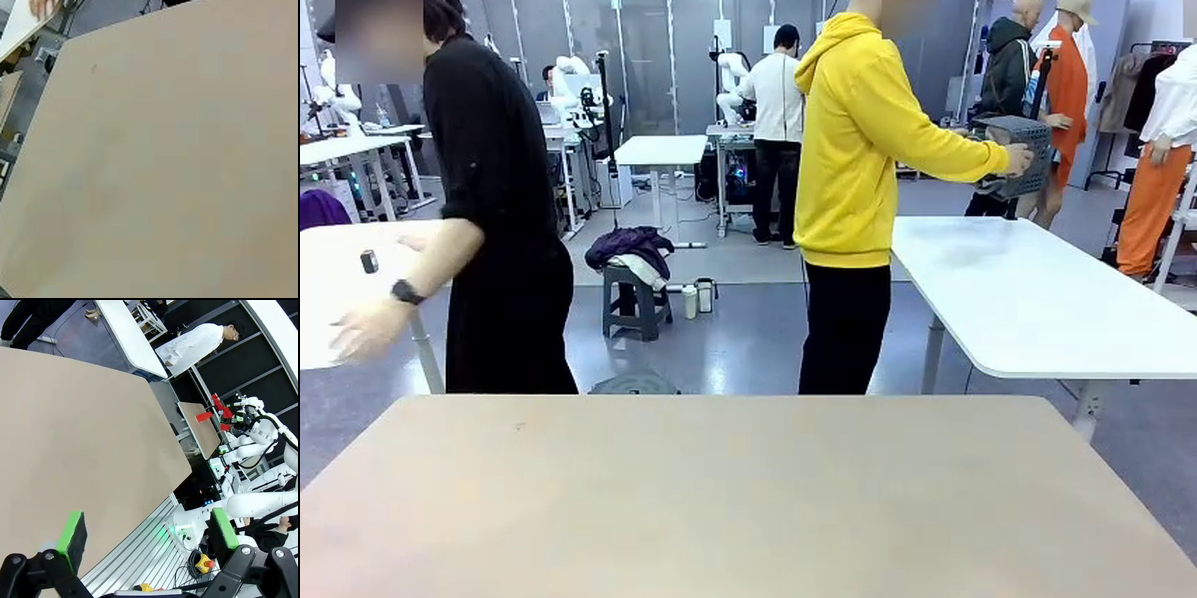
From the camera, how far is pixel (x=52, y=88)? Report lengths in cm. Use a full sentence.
In camera coordinates, pixel (x=52, y=88) has a depth of 122.7 centimeters.
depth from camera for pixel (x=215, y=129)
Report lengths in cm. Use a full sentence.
The distance from the camera to pixel (x=215, y=129) is 66.9 centimeters.
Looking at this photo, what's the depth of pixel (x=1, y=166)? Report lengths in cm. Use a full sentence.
The estimated depth of pixel (x=1, y=166) from the camera is 226.8 centimeters.
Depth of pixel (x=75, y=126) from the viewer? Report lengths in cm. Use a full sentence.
The distance from the camera to pixel (x=75, y=126) comes out to 102.6 centimeters.
